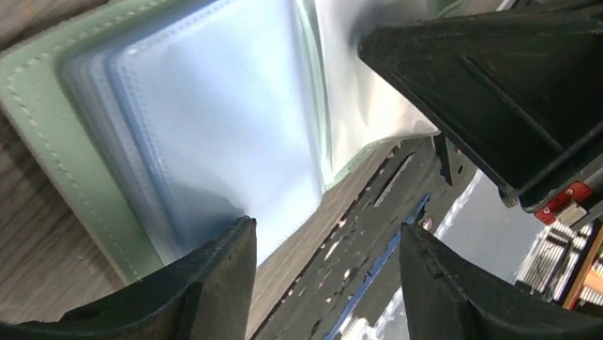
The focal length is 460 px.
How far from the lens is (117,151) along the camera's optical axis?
11.1cm

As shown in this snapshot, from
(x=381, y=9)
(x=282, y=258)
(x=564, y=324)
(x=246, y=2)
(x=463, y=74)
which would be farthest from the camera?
(x=282, y=258)

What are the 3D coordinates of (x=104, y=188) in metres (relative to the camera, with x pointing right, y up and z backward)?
(-0.048, -0.005, -0.117)

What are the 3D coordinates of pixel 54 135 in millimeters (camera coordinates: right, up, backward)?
(-53, 7, -103)

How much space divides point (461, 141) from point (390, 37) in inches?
1.79

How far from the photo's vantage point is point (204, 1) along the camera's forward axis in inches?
4.50

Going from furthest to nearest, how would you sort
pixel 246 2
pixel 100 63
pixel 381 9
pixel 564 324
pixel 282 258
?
1. pixel 282 258
2. pixel 381 9
3. pixel 246 2
4. pixel 100 63
5. pixel 564 324

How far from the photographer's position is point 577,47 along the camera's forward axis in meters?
0.14

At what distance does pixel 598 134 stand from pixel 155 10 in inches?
5.41

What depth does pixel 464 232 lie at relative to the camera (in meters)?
0.37

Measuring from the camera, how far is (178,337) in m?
0.08

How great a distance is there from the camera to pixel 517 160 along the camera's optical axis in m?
0.16

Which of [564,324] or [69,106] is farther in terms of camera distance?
[69,106]

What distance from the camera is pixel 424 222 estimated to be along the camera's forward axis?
28.9 centimetres

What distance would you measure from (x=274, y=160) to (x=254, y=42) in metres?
0.04

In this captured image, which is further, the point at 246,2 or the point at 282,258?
the point at 282,258

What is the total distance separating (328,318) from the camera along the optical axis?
0.25 meters

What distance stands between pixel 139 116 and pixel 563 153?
0.13 m

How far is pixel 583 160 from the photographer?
0.482 ft

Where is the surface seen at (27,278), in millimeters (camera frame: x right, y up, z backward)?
(-68, -27, -118)

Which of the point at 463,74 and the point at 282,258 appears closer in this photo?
the point at 463,74

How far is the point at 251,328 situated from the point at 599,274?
10.377ft

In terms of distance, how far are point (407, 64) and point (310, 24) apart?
38 mm
